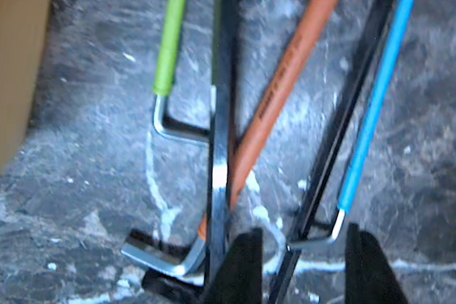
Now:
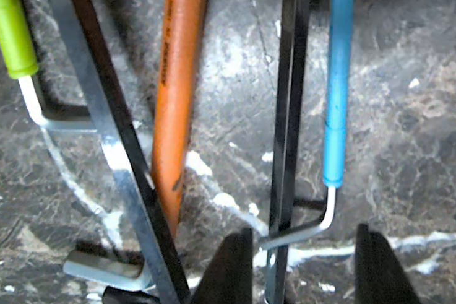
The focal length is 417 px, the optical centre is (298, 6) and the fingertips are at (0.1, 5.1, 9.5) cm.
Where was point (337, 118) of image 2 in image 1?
[358, 164]
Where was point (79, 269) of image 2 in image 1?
[133, 250]
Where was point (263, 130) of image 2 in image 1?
[304, 164]
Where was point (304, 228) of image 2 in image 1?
[316, 239]
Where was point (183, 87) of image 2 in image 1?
[271, 123]
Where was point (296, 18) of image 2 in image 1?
[352, 96]
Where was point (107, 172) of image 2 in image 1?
[182, 175]
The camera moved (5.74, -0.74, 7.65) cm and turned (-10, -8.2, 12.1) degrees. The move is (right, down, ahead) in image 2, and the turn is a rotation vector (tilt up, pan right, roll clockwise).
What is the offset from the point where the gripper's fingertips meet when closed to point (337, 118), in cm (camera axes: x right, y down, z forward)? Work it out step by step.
In image 1: (358, 164)
Lens distortion: small
Corrected for the turn = (358, 164) rotated by (10, 8.2, -12.1) degrees = (440, 68)
Shift in x = 440 − 337 = 103 px
Pixels from centre = 440 − 298 = 142 px
Depth = (focal length × move right − pixels from centre × move ahead) ÷ shift = (417 × 5.74 − 142 × 7.65) ÷ 103 = (2393.58 − 1086.3) ÷ 103 = 1307.28 ÷ 103 = 12.7 cm
Right of the camera ≈ 1.2 cm
Down from the camera ≈ 3.1 cm
Offset = (right, down, depth) − fingertips = (1.2, 3.1, 12.7) − (0.1, 5.1, 9.5) = (1.1, -2.0, 3.2) cm
Between the fingers? no
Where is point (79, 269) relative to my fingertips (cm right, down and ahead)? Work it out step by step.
In image 1: (133, 250)
Lens distortion: small
Corrected for the turn = (133, 250) rotated by (10, 8.2, -12.1) degrees = (249, 174)
Shift in x = 249 − 79 = 170 px
Pixels from centre = 249 − 298 = -49 px
Depth = (focal length × move right − pixels from centre × move ahead) ÷ shift = (417 × 5.74 − (-49) × 7.65) ÷ 170 = (2393.58 − (-374.85)) ÷ 170 = 2768.43 ÷ 170 = 16.3 cm
Right of the camera ≈ -8.6 cm
Down from the camera ≈ 9.6 cm
Offset = (right, down, depth) − fingertips = (-8.6, 9.6, 16.3) − (0.1, 5.1, 9.5) = (-8.7, 4.5, 6.8) cm
Between the fingers? no
